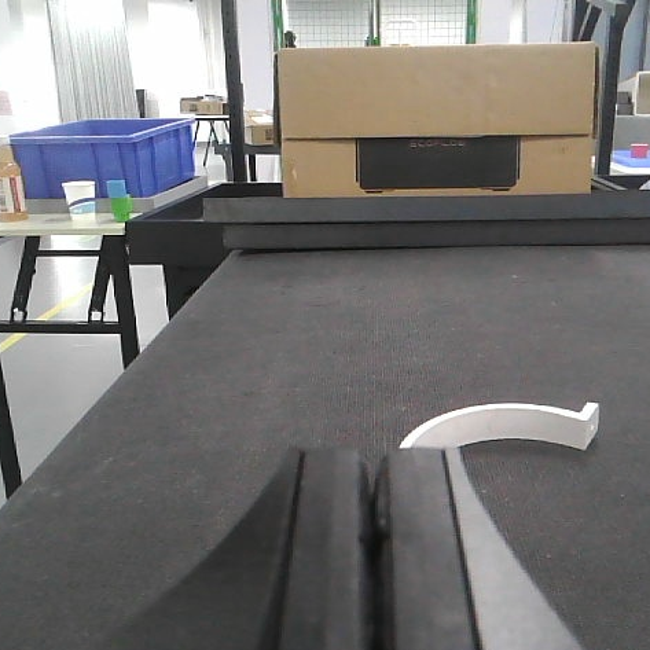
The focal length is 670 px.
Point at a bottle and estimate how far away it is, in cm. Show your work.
Position in the image: (10, 199)
Opposite edges: (0, 137), (13, 220)
Apparent span = √((13 − 0)² + (220 − 137)²) = 84 px
Real span ≈ 20.1 cm
Depth = focal length × real span / apparent span = 670 × 20.1 / 84 = 160.3 cm
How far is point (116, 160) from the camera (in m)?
1.698
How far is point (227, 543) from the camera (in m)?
0.086
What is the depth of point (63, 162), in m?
1.716
